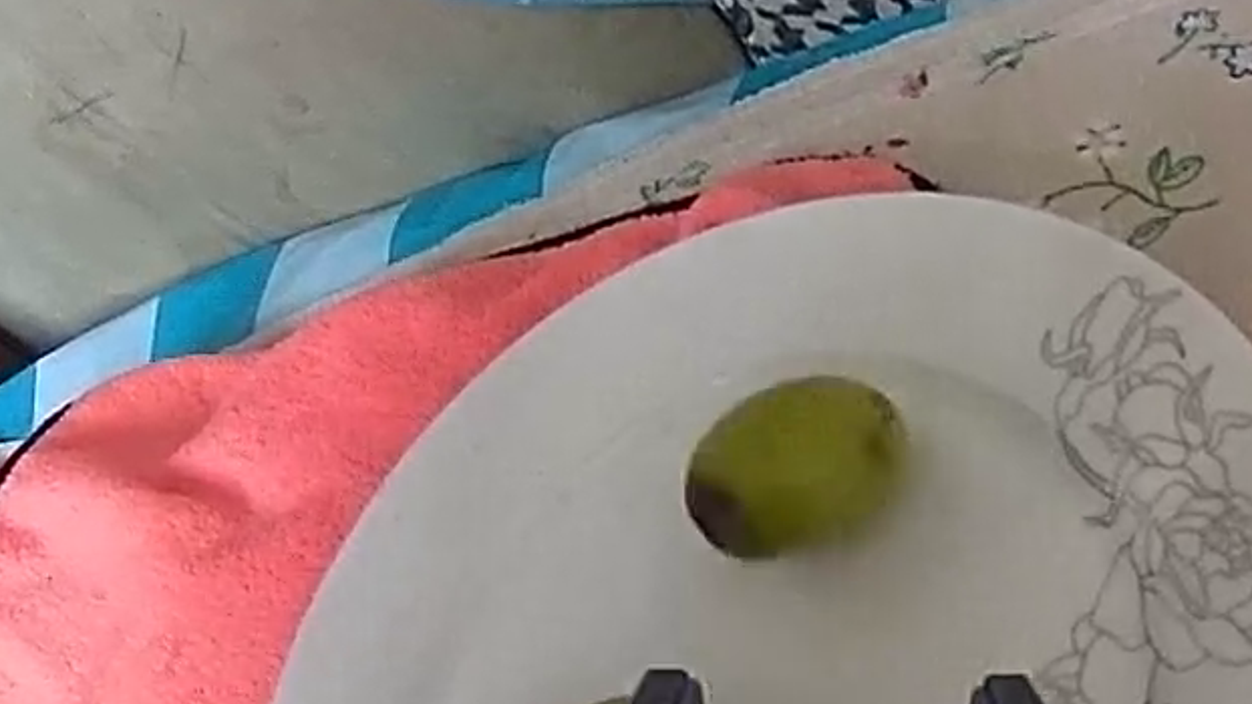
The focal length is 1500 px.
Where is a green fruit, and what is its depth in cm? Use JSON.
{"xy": [802, 461], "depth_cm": 24.3}
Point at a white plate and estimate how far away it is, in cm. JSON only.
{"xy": [1116, 525], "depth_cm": 22.7}
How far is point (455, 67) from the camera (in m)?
0.377
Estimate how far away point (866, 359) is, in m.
0.267
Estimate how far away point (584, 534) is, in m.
0.282
